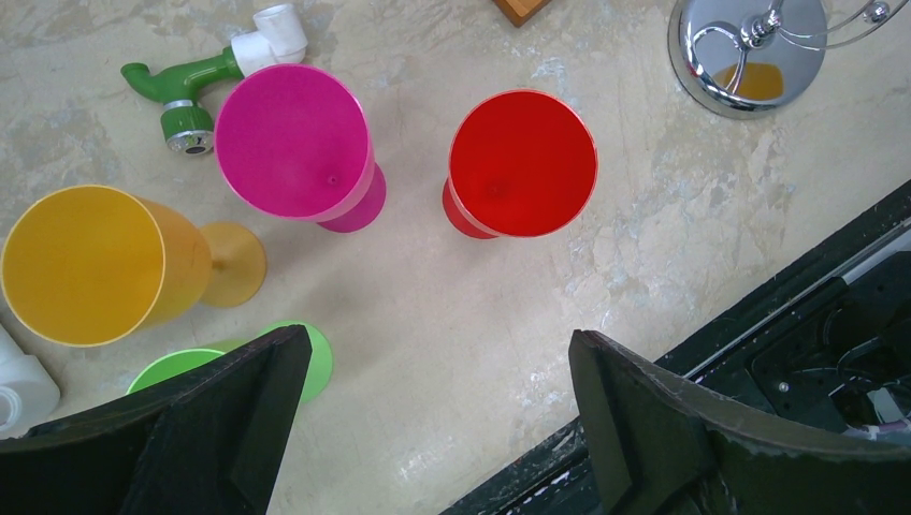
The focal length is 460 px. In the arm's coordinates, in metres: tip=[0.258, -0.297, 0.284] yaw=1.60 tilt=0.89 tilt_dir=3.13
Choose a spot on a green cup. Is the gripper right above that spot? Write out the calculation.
Green cup: at (182, 358)
Going straight down, the gripper lands at: (432, 302)
Offset right in the image ≈ -0.135 m
Offset up in the image ≈ -0.025 m
Image right, in the arm's axes = (cos(yaw), sin(yaw)) = (cos(1.60), sin(1.60)) = (-0.029, 1.000)
Image up, in the arm's axes = (-sin(yaw), cos(yaw)) = (-1.000, -0.029)
Move = offset right * image right + offset up * image up = -0.135 * (-0.029, 1.000) + (-0.025) * (-1.000, -0.029) = (0.029, -0.134) m
Target = tip + move = (0.258, -0.297) + (0.029, -0.134) = (0.287, -0.431) m
Distance to move = sqrt(0.029^2 + (-0.134)^2) = 0.137 m
Lined up (within 0.02 m)? 0.137 >= 0.02, so no
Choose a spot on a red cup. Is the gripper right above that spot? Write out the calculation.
Red cup: at (523, 155)
Going straight down, the gripper lands at: (432, 302)
Offset right in the image ≈ 0.061 m
Offset up in the image ≈ 0.106 m
Image right, in the arm's axes = (cos(yaw), sin(yaw)) = (cos(1.60), sin(1.60)) = (-0.029, 1.000)
Image up, in the arm's axes = (-sin(yaw), cos(yaw)) = (-1.000, -0.029)
Move = offset right * image right + offset up * image up = 0.061 * (-0.029, 1.000) + 0.106 * (-1.000, -0.029) = (-0.108, 0.058) m
Target = tip + move = (0.258, -0.297) + (-0.108, 0.058) = (0.150, -0.239) m
Distance to move = sqrt((-0.108)^2 + 0.058^2) = 0.123 m
Lined up (within 0.02 m)? 0.123 >= 0.02, so no
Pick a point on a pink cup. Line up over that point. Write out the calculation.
Pink cup: at (302, 171)
Going straight down, the gripper lands at: (432, 302)
Offset right in the image ≈ -0.096 m
Offset up in the image ≈ 0.098 m
Image right, in the arm's axes = (cos(yaw), sin(yaw)) = (cos(1.60), sin(1.60)) = (-0.029, 1.000)
Image up, in the arm's axes = (-sin(yaw), cos(yaw)) = (-1.000, -0.029)
Move = offset right * image right + offset up * image up = -0.096 * (-0.029, 1.000) + 0.098 * (-1.000, -0.029) = (-0.095, -0.099) m
Target = tip + move = (0.258, -0.297) + (-0.095, -0.099) = (0.163, -0.396) m
Distance to move = sqrt((-0.095)^2 + (-0.099)^2) = 0.137 m
Lined up already (within 0.02 m)? 0.137 >= 0.02, so no
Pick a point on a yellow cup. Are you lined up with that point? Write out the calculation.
Yellow cup: at (109, 262)
Going straight down, the gripper lands at: (432, 302)
Offset right in the image ≈ -0.210 m
Offset up in the image ≈ 0.028 m
Image right, in the arm's axes = (cos(yaw), sin(yaw)) = (cos(1.60), sin(1.60)) = (-0.029, 1.000)
Image up, in the arm's axes = (-sin(yaw), cos(yaw)) = (-1.000, -0.029)
Move = offset right * image right + offset up * image up = -0.210 * (-0.029, 1.000) + 0.028 * (-1.000, -0.029) = (-0.022, -0.211) m
Target = tip + move = (0.258, -0.297) + (-0.022, -0.211) = (0.236, -0.508) m
Distance to move = sqrt((-0.022)^2 + (-0.211)^2) = 0.212 m
Lined up (within 0.02 m)? 0.212 >= 0.02, so no
